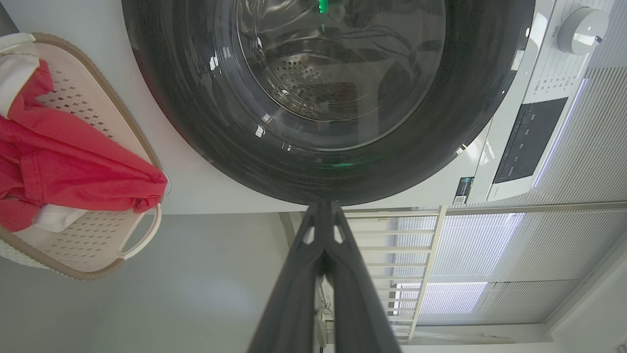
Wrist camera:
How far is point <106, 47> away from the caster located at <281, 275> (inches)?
There isn't a caster in this view.
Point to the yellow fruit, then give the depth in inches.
I'd need a view that shows the yellow fruit, and this one doesn't.
How much distance lies between the dial located at <579, 29> and point <346, 103>, point to point (inches)?
roughly 12.2 inches
In this image, is point <70, 135> over 28 inches away from the camera? (Y/N)
N
How far is point <216, 134> located from point <526, 104> (inches)?
roughly 18.2 inches
